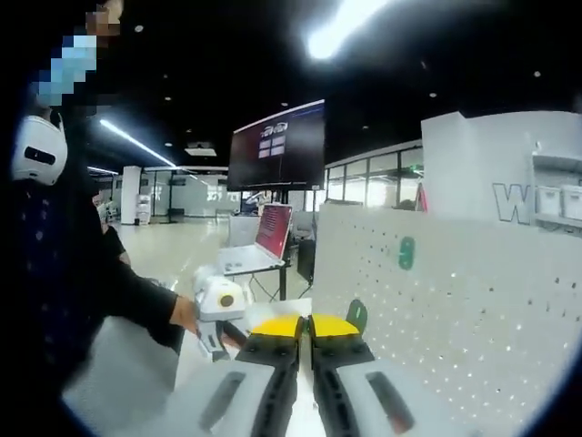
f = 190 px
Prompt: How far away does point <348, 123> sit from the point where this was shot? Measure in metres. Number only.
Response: 3.01

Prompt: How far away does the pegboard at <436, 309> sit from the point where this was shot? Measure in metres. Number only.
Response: 0.17

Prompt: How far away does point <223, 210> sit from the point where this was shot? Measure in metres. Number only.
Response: 5.05

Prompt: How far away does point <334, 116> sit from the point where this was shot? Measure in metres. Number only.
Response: 2.86

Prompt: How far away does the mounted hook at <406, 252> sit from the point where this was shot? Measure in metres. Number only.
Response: 0.23

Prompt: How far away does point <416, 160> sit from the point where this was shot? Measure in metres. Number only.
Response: 3.11

